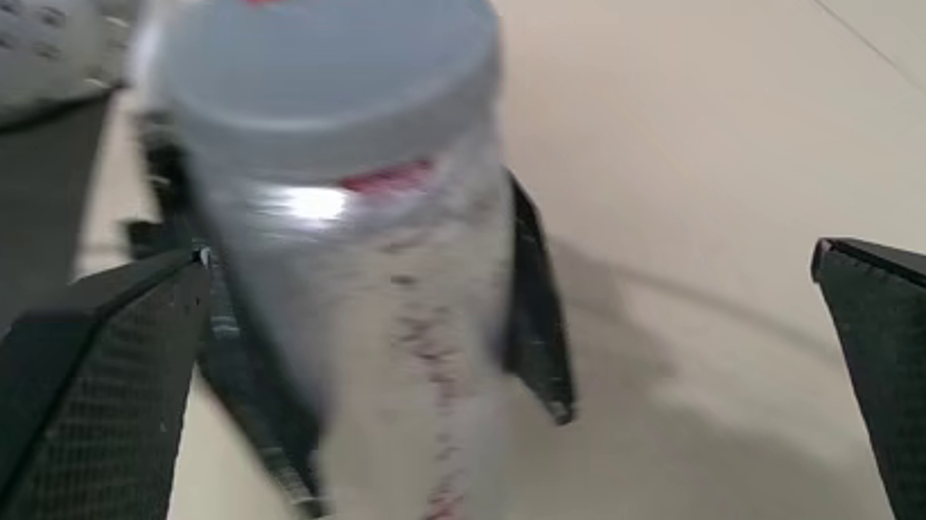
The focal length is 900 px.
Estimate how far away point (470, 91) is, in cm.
11.8
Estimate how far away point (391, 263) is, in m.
0.124
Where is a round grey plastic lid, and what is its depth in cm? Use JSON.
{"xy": [339, 71], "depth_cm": 12.0}
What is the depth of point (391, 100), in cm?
11.3
